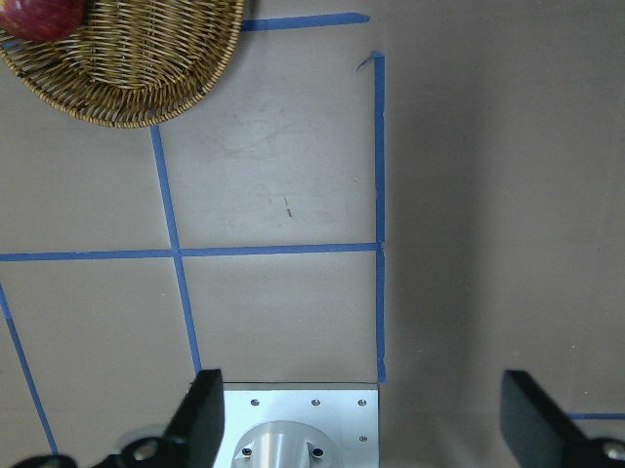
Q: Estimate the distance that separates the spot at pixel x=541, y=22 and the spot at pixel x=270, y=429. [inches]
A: 22 inches or so.
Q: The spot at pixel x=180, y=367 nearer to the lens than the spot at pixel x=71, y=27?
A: No.
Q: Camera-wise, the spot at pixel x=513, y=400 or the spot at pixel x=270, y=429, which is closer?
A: I'd say the spot at pixel x=513, y=400.
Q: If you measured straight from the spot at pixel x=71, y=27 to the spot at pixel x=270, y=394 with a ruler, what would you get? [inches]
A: Roughly 18 inches.
